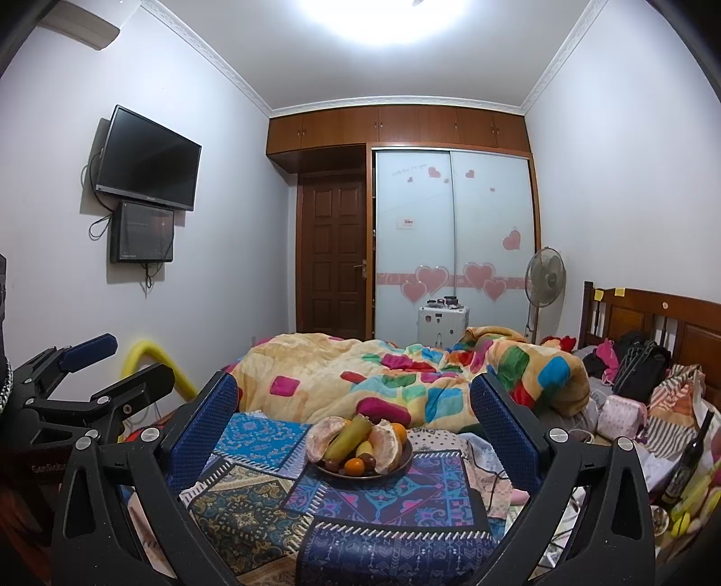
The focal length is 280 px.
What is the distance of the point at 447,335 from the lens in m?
1.909

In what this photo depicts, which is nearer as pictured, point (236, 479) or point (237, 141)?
point (236, 479)

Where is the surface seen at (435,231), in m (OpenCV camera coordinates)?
(0.711, -0.578, 2.248)

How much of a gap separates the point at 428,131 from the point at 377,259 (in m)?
1.292

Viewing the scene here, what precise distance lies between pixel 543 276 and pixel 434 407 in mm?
1454

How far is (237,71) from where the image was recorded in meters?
1.585

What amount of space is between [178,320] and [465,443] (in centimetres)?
163.3

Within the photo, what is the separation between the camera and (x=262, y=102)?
211.4 cm

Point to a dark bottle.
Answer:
[690,460]

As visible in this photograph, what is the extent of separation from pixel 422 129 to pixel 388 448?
8.343 ft

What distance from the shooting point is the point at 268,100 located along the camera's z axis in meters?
2.128

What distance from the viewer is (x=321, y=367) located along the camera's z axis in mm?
1035

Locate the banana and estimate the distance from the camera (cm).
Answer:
[349, 437], 44.0 cm

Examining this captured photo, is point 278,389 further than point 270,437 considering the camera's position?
Yes

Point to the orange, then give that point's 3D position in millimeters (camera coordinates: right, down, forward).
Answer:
[355, 467], at (5, 266, 385)

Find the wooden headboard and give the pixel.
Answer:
[654,324]

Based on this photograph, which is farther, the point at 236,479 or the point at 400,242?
the point at 400,242

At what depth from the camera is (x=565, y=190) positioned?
59.21 inches

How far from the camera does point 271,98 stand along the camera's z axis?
210.5cm

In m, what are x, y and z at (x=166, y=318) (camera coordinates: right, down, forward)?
(-1.079, 0.109, 1.362)

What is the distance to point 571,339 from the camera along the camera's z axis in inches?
47.46
